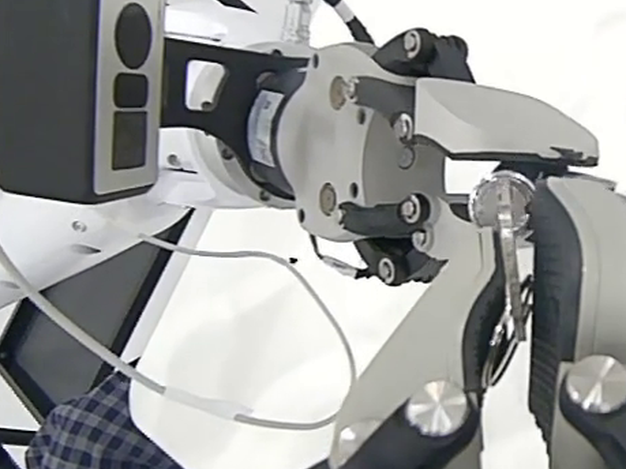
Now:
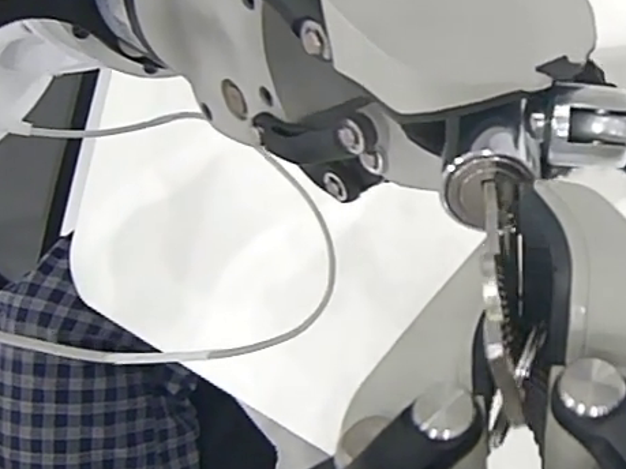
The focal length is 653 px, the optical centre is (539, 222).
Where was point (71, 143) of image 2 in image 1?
[149, 284]
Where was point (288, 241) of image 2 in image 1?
[335, 384]
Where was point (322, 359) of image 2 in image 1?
out of view
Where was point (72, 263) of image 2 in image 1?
[133, 388]
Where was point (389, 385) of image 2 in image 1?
on the gripper
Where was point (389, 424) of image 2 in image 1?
on the gripper
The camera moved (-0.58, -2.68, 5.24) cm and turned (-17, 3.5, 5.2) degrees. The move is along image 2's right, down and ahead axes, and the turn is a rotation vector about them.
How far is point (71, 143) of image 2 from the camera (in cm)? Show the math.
Match in image 1: (149, 284)
Lens distortion: too large to triangulate
Estimated depth: about 92.4 cm
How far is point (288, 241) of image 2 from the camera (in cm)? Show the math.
Match in image 1: (335, 384)
Lens distortion: small
With the camera's turn undone = (335, 384) rotated by (17, -3.5, -5.2) degrees = (304, 208)
Shift in y = 208 - 241 = -33 px
Pixels from centre = 208 - 222 = -14 px
Depth = (focal length * move down - pixels from centre * move ahead) / shift = (653 * (-2.68) - (-14) * 5.24) / (-33) = (-1750.04 - (-73.36)) / (-33) = -1676.68 / (-33) = 50.8 cm
